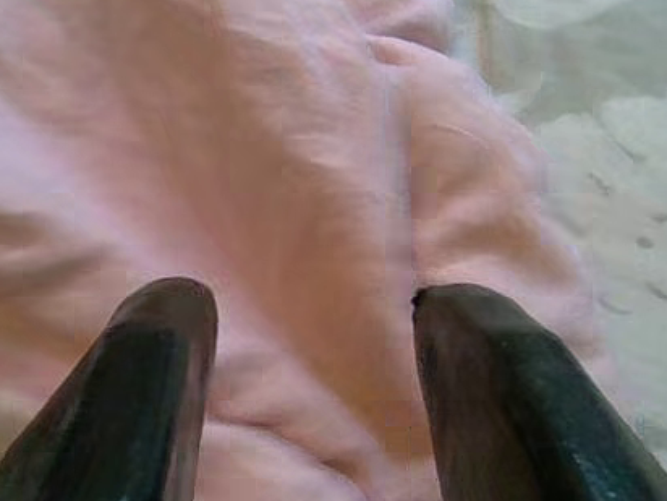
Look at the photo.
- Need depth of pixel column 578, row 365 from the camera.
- Approximately 7.4cm.
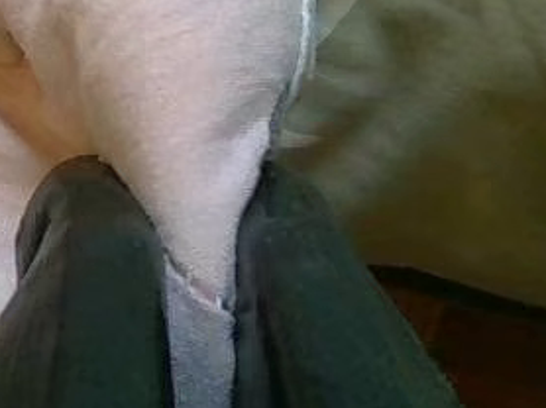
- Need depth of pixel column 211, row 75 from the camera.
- Approximately 7.8cm.
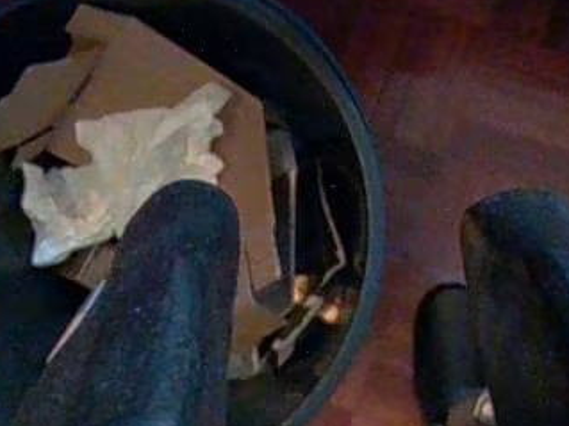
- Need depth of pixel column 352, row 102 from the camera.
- Approximately 41.3cm.
